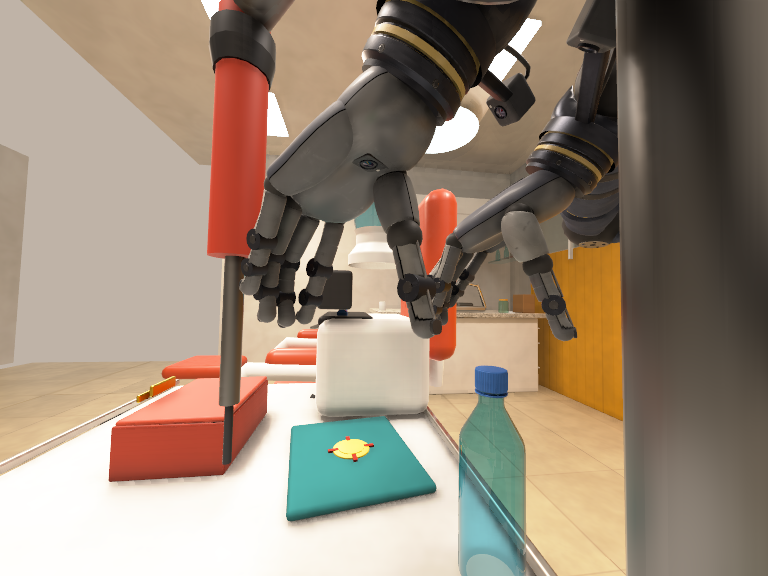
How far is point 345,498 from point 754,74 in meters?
0.41

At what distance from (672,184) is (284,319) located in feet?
0.71

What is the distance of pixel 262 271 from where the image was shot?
0.628ft

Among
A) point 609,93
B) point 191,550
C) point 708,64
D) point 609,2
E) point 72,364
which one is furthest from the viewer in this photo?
point 72,364

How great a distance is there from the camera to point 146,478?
1.200 ft

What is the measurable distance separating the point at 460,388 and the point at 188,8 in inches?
155.64

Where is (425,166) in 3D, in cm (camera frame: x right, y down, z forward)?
(62.7, -183.6, 423.7)

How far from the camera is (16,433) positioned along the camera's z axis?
2046mm

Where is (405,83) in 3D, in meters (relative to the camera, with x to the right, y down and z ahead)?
(0.010, -0.099, 0.135)

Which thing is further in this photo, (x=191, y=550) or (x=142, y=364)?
(x=142, y=364)

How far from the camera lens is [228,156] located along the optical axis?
0.25 metres

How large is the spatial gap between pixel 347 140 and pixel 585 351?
346.2 centimetres

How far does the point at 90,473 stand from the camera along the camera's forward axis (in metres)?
0.38

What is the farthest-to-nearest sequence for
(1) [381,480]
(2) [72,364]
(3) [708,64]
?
(2) [72,364], (1) [381,480], (3) [708,64]

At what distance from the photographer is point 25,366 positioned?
393.2cm

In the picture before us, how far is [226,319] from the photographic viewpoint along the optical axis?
26.2cm

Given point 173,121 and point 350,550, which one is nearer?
point 350,550

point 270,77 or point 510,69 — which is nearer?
point 270,77

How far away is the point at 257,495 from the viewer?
0.34 m

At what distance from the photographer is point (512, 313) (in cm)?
312.5

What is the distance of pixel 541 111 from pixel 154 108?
4158 millimetres

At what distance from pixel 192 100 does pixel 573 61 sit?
3.62 m

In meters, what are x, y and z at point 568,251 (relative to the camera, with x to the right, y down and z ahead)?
(1.997, -0.395, 3.035)
